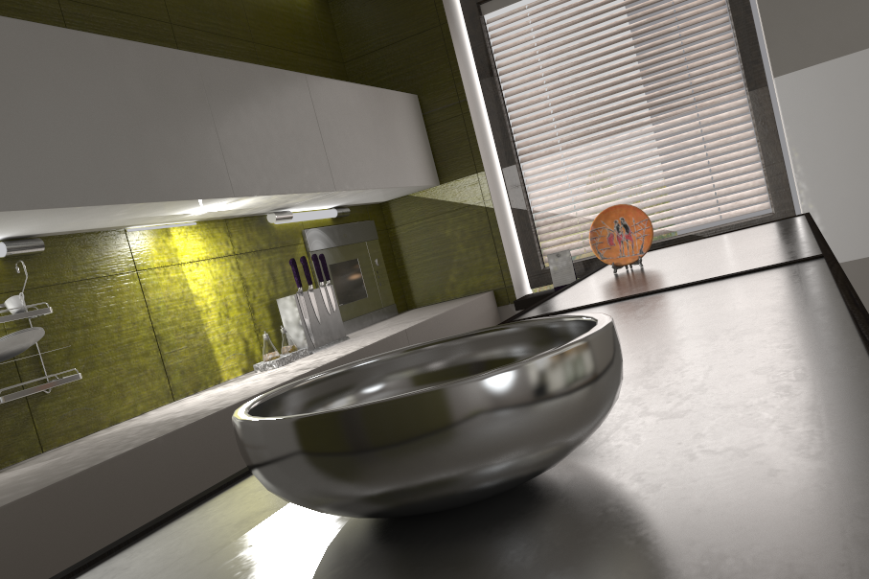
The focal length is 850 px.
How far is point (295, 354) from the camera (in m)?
3.020
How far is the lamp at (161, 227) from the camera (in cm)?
271.6
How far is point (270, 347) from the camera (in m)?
2.873
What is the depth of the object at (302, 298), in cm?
308.8
